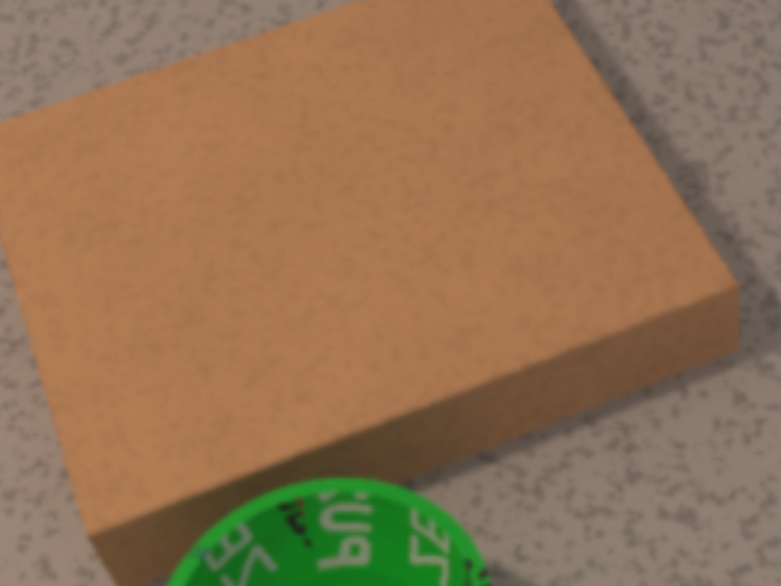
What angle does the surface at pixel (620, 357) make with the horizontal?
90 degrees

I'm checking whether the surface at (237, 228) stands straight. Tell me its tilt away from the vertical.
90 degrees

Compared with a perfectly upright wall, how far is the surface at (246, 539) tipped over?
16 degrees

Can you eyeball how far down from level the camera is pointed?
49 degrees

